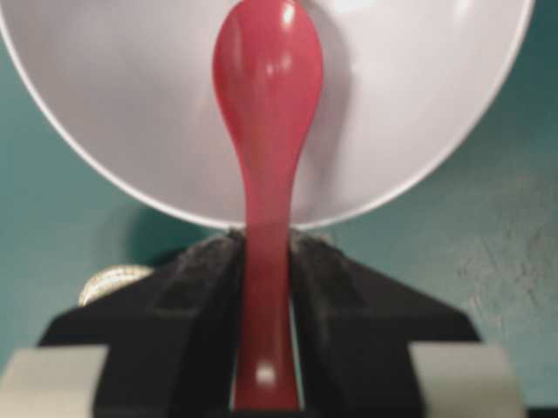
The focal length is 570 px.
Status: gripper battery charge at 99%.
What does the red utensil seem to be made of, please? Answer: Shiny plastic, by the look of it
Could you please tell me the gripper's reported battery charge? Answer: The gripper's battery charge is reported as 99%.
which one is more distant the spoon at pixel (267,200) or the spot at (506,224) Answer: spot at (506,224)
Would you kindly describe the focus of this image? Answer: Rather soft and slightly blurry
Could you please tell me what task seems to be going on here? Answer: The gripper seems to be holding a red spoon over a white bowl, perhaps to place it in or take it out.
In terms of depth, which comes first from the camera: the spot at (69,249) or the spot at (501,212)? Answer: spot at (501,212)
